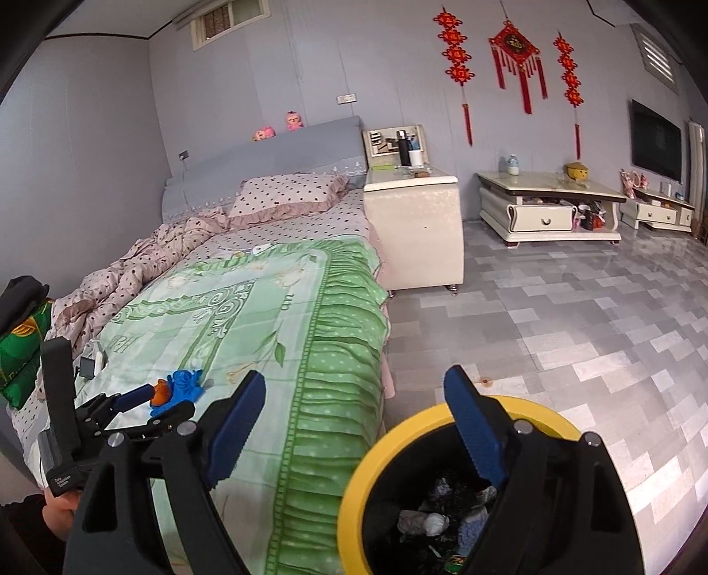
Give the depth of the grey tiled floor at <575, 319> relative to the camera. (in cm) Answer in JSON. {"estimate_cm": 99.9}
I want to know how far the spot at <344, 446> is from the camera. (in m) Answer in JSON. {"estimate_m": 0.304}
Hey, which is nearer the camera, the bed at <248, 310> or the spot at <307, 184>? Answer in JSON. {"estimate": "bed at <248, 310>"}
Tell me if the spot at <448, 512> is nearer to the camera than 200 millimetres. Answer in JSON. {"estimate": false}
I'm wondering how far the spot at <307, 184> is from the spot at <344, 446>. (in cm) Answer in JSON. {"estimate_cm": 163.3}
